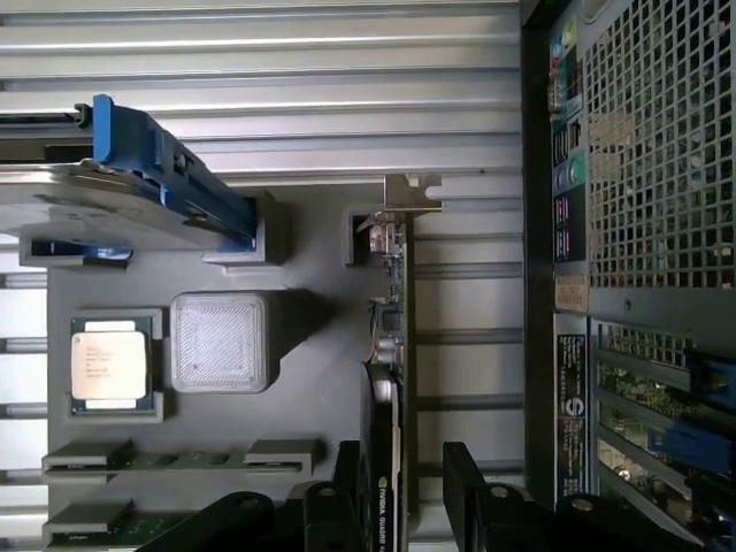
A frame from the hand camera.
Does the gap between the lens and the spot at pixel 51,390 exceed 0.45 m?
no

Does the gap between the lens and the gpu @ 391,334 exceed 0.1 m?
yes

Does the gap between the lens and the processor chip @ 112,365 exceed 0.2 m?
yes

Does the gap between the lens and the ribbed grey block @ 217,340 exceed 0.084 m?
yes

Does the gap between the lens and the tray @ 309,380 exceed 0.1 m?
yes

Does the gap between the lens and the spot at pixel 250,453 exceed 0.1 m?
yes

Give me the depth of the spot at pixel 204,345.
0.126 m

